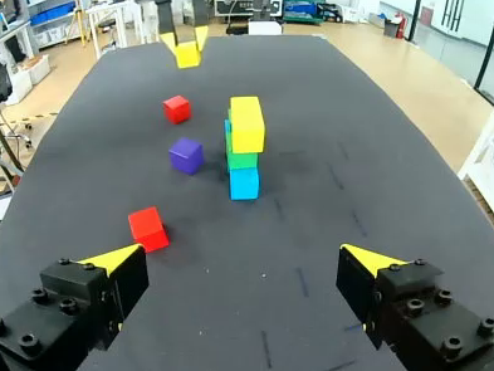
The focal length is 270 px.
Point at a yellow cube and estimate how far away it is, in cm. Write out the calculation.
Pixel: (245, 108)
Edge pixels: (231, 125), (263, 125)
Size in the image = 263 - 231 = 32 px
True size ~ 3.0 cm
Depth = focal length * true size / size in the image = 270 * 3.0 / 32 = 25.3 cm
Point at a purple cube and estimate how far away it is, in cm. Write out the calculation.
Pixel: (186, 152)
Edge pixels: (171, 147), (202, 163)
Size in the image = sqrt((202 - 171)**2 + (163 - 147)**2) = 35 px
True size ~ 4.4 cm
Depth = focal length * true size / size in the image = 270 * 4.4 / 35 = 33.9 cm
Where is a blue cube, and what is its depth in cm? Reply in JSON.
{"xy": [245, 180], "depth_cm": 28.6}
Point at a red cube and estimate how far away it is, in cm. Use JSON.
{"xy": [145, 221], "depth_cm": 23.5}
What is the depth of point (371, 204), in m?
0.294
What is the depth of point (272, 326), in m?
0.194
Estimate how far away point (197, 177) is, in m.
0.321
